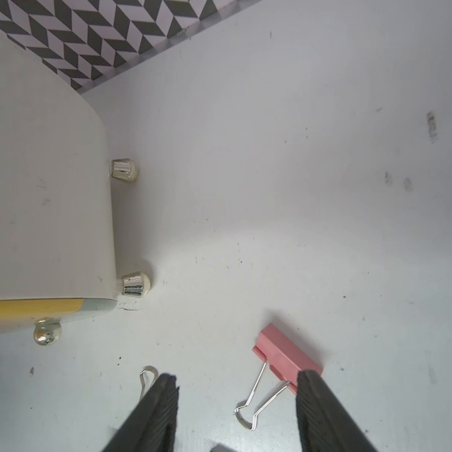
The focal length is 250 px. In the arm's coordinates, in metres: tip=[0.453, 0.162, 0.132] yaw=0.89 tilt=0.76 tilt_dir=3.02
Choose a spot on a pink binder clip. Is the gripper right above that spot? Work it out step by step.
Pink binder clip: at (278, 353)
Where the gripper would land: (290, 327)
Gap right in the image ≈ -0.007 m
Gap up in the image ≈ -0.016 m
Image right, in the arm's axes = (cos(yaw), sin(yaw)) = (cos(0.89), sin(0.89)) = (0.629, 0.777)
Image up, in the arm's axes = (-sin(yaw), cos(yaw)) = (-0.777, 0.629)
Move = gap right × image right + gap up × image up = -0.007 × (0.629, 0.777) + (-0.016) × (-0.777, 0.629) = (0.008, -0.016) m
Goal = tip + move = (0.453, 0.162) + (0.008, -0.016) = (0.461, 0.146) m
Distance to move = √(0.008² + (-0.016)²) = 0.018 m
Lined up (within 0.02 m)? 0.018 < 0.02, so yes
